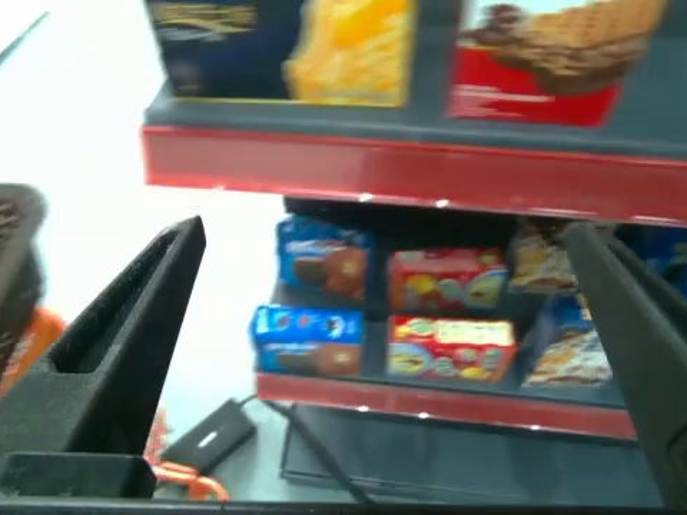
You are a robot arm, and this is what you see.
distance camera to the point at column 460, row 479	893 millimetres
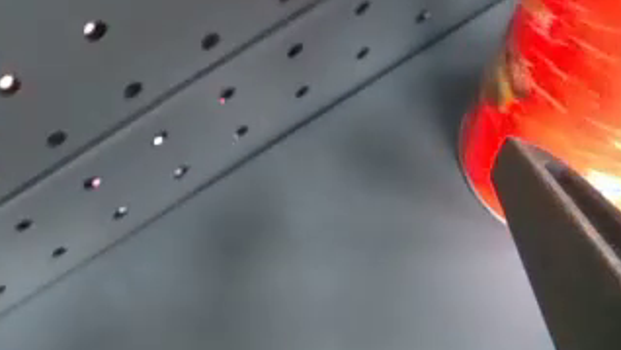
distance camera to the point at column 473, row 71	243 millimetres
